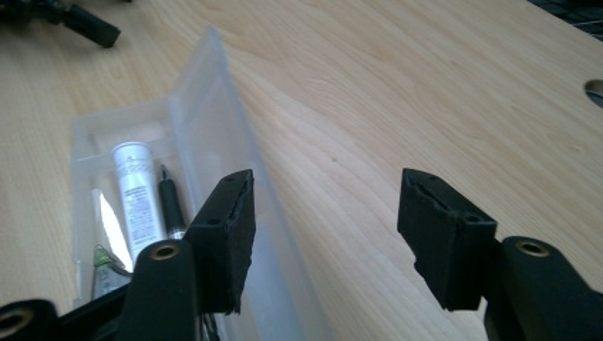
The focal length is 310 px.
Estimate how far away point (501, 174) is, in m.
0.25
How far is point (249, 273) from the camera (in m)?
0.20
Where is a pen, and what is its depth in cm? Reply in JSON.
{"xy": [171, 203], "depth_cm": 20.7}
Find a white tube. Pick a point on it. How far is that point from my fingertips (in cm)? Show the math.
Where the fingertips would meet: at (325, 188), depth ≈ 11.2 cm
White tube: at (138, 192), depth ≈ 20.1 cm
Forward = object depth − fingertip depth = 20.1 − 11.2 = 8.9 cm
Right of the fingertips ≈ -11.5 cm
Down from the fingertips ≈ 0.8 cm
Straight-line distance = √(forward² + right² + down²) = √(8.9² + (-11.5)² + 0.8²) = 14.6 cm
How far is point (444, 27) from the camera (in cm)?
35.3
